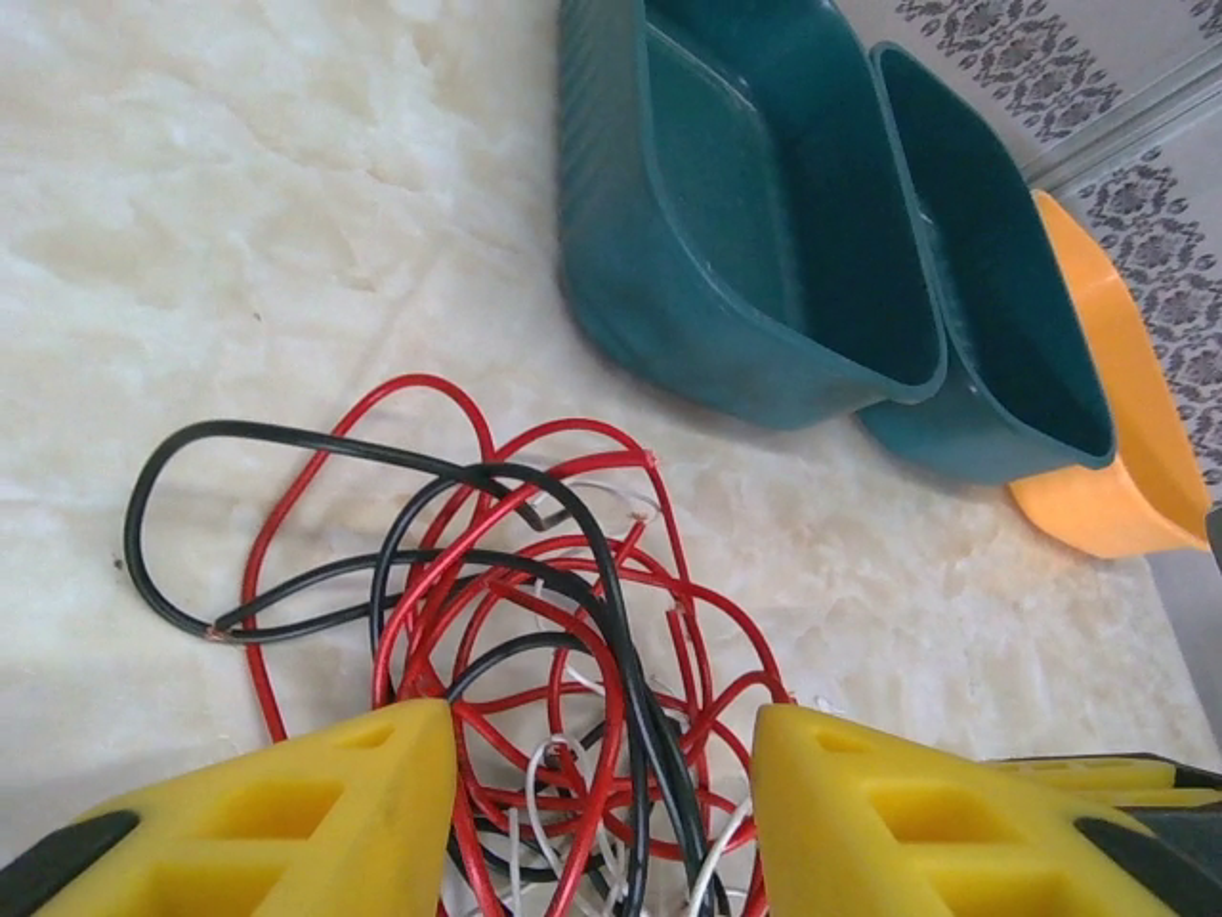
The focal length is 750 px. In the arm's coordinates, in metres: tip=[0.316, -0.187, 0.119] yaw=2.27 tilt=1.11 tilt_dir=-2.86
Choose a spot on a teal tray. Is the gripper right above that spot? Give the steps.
Teal tray: at (745, 258)
Going straight down, the gripper lands at: (302, 794)
Error right in the picture: about 0.157 m
Error up in the picture: about 0.241 m
Picture right, in the arm's axes = (cos(yaw), sin(yaw)) = (cos(2.27), sin(2.27)) = (-0.644, 0.765)
Picture up, in the arm's axes = (-sin(yaw), cos(yaw)) = (-0.765, -0.644)
Move = error right * picture right + error up * picture up = 0.157 * (-0.644, 0.765) + 0.241 * (-0.765, -0.644) = (-0.285, -0.035) m
Target = tip + move = (0.316, -0.187) + (-0.285, -0.035) = (0.031, -0.222) m
Distance to move = sqrt((-0.285)^2 + (-0.035)^2) = 0.287 m
Lined up (within 0.02 m)? 0.287 >= 0.02, so no
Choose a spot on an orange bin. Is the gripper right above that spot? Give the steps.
Orange bin: at (1142, 505)
Going straight down, the gripper lands at: (302, 794)
Error right in the picture: about 0.397 m
Error up in the picture: about 0.161 m
Picture right, in the arm's axes = (cos(yaw), sin(yaw)) = (cos(2.27), sin(2.27)) = (-0.644, 0.765)
Picture up, in the arm's axes = (-sin(yaw), cos(yaw)) = (-0.765, -0.644)
Move = error right * picture right + error up * picture up = 0.397 * (-0.644, 0.765) + 0.161 * (-0.765, -0.644) = (-0.379, 0.200) m
Target = tip + move = (0.316, -0.187) + (-0.379, 0.200) = (-0.063, 0.013) m
Distance to move = sqrt((-0.379)^2 + 0.200^2) = 0.429 m
Lined up (within 0.02 m)? 0.429 >= 0.02, so no
